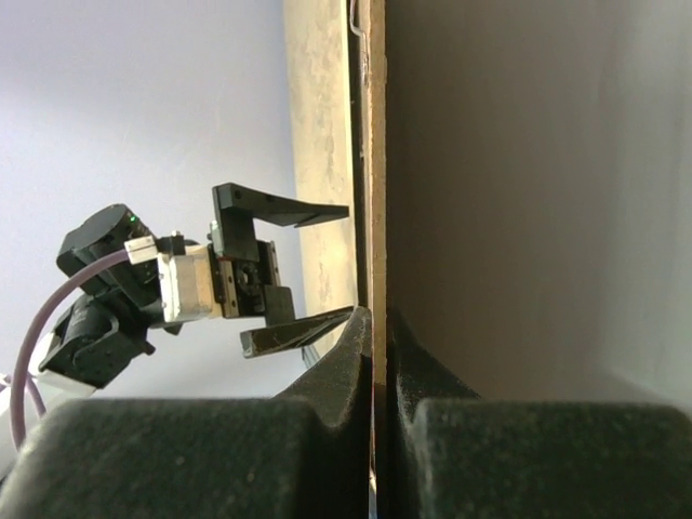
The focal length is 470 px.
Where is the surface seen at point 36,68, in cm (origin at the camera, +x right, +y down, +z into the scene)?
(-46.0, -28.4, 73.7)

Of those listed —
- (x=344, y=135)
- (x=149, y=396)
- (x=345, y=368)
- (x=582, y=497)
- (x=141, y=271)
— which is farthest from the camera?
(x=149, y=396)

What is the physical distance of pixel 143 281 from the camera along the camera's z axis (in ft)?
1.369

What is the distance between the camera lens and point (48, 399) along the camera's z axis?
1.514ft

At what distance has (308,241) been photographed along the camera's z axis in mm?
750

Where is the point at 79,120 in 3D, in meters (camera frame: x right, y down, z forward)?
(-0.412, -0.216, 0.763)

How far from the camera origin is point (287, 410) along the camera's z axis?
0.035 meters

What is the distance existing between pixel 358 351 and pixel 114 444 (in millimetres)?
72

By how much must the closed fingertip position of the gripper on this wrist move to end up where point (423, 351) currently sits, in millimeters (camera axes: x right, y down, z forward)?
(6, 3, -47)

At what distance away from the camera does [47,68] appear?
74.1 centimetres

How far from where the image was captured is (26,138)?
752 millimetres

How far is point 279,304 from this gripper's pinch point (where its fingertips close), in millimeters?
299

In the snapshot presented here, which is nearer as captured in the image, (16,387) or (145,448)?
(145,448)

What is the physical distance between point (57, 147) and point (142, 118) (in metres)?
0.132

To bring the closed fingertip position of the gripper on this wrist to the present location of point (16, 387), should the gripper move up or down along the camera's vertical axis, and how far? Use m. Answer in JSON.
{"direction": "down", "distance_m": 0.098}

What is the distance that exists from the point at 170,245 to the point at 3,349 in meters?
0.652

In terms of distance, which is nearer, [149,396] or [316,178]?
[316,178]

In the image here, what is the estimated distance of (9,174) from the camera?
2.479ft

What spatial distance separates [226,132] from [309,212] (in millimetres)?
451

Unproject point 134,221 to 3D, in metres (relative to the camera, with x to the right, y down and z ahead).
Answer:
(-0.177, -0.032, 0.409)

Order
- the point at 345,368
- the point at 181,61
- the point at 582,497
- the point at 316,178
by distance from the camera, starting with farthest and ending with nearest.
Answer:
1. the point at 181,61
2. the point at 316,178
3. the point at 345,368
4. the point at 582,497

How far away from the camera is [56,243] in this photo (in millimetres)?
789

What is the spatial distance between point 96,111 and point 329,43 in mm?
466

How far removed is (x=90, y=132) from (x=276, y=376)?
20.79 inches

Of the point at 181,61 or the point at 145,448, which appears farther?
the point at 181,61

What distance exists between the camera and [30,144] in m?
0.754

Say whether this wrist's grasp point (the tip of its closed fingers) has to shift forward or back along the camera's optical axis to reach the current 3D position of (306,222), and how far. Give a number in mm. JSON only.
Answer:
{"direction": "forward", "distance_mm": 309}
